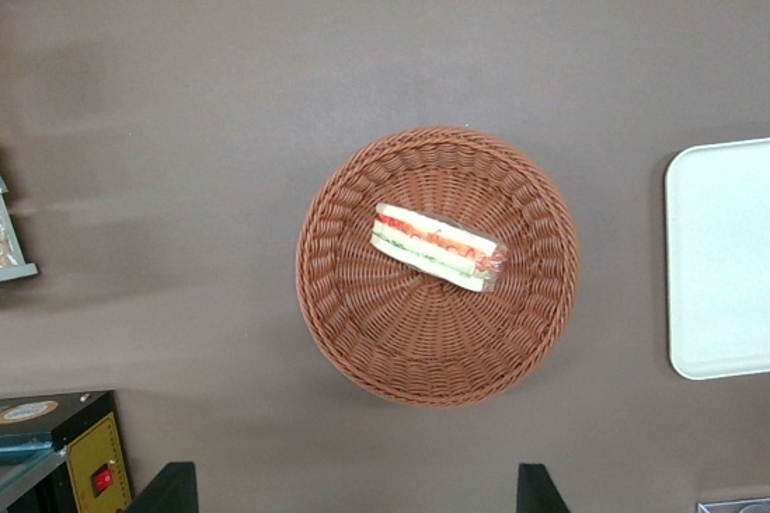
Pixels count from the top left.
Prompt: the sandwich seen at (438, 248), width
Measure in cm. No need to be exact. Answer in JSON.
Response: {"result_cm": 5}

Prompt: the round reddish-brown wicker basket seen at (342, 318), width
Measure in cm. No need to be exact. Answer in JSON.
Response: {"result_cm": 29}

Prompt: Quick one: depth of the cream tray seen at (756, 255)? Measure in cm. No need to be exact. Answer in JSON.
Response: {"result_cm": 61}

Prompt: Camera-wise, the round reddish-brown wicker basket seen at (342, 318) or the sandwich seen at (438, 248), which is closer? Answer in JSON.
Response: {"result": "sandwich"}

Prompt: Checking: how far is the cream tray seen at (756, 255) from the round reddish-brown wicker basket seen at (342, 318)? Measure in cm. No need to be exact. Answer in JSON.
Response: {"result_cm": 47}

